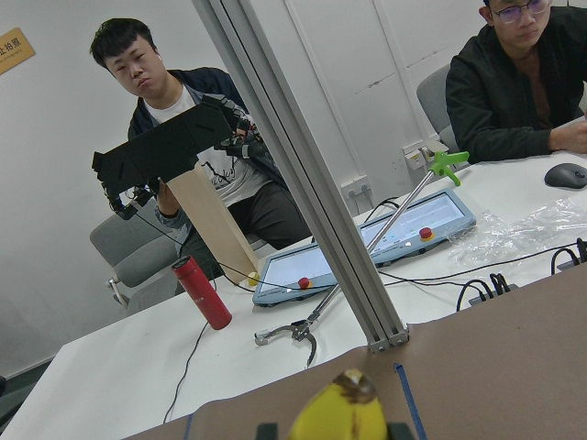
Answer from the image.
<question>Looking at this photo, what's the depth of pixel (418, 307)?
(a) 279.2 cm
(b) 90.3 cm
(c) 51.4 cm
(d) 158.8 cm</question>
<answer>(b)</answer>
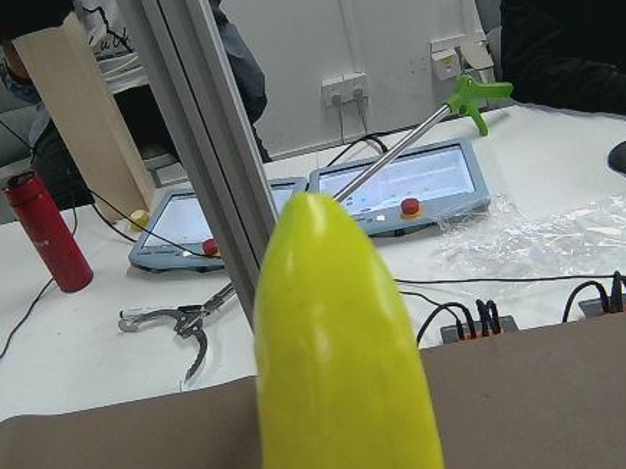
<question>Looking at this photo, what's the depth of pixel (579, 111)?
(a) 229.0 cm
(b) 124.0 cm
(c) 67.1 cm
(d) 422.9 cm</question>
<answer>(b)</answer>
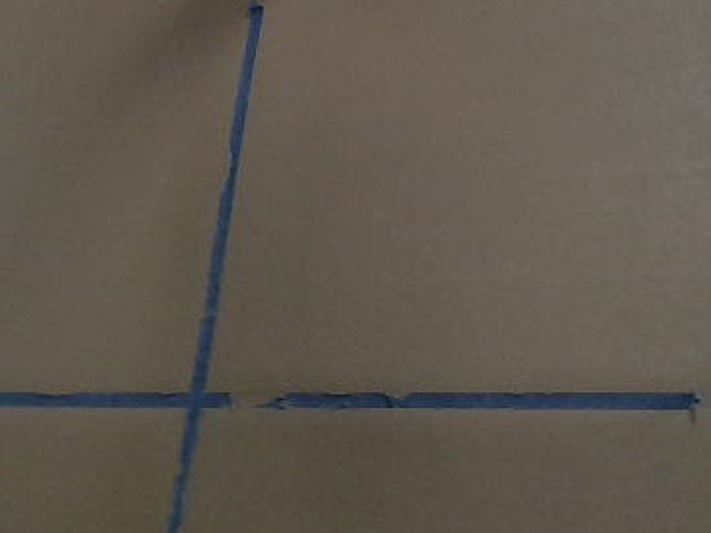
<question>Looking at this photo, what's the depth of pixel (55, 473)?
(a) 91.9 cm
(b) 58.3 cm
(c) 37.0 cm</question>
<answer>(b)</answer>
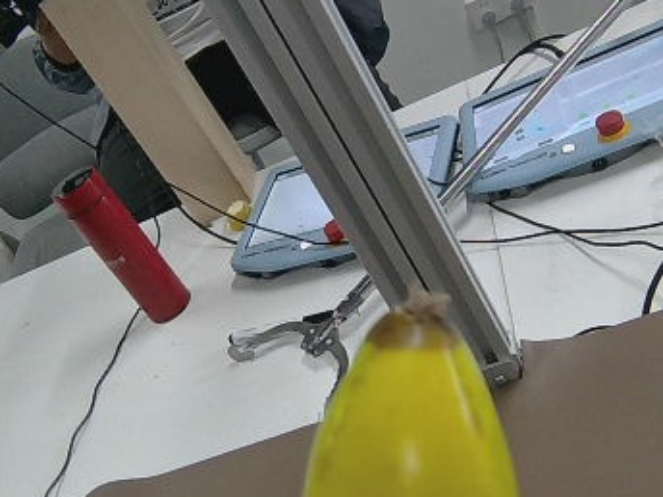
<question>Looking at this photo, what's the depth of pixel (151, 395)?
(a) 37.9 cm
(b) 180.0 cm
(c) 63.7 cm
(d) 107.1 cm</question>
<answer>(d)</answer>
